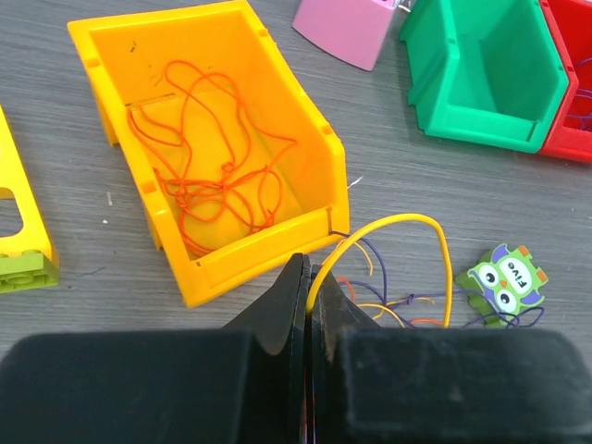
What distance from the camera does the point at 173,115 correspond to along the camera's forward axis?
319 millimetres

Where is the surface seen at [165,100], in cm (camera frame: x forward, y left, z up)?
(32.0, 10.2, 9.6)

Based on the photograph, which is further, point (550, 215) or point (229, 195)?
point (550, 215)

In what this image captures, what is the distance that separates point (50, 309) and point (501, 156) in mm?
403

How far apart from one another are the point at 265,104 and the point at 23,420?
28.5 cm

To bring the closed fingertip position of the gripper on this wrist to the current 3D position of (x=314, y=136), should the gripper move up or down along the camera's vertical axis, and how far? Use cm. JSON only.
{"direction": "up", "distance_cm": 7.4}

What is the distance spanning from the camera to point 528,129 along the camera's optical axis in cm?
35.8

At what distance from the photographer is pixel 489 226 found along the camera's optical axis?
1.152 ft

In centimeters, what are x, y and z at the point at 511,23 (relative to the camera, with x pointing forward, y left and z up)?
(40.6, -22.8, 21.0)

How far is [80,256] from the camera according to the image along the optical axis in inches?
10.39

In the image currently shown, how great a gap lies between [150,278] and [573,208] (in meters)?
0.397

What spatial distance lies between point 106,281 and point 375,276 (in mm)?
187

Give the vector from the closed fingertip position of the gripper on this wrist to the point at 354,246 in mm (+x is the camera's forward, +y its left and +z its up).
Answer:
(163, -41, -1)

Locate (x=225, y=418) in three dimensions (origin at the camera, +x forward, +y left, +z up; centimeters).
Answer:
(3.1, 0.5, -1.5)

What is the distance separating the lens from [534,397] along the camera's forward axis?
0.030 meters

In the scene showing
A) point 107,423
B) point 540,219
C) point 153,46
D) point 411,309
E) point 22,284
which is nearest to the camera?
point 107,423

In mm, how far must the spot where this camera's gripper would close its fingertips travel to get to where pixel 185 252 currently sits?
97

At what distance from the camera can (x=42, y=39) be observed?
329mm

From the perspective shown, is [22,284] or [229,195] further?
[229,195]

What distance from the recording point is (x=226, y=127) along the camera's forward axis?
327 millimetres

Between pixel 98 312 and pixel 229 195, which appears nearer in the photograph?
pixel 98 312

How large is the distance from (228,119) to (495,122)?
0.234 m

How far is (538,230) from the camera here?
36.2cm

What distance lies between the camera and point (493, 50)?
43.3 centimetres

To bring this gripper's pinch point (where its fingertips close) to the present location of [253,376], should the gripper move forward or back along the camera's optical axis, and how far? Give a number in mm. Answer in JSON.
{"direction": "back", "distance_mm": 111}

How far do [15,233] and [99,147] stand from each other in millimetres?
81

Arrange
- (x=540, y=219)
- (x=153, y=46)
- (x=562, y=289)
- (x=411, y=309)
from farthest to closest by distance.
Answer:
(x=540, y=219), (x=562, y=289), (x=411, y=309), (x=153, y=46)
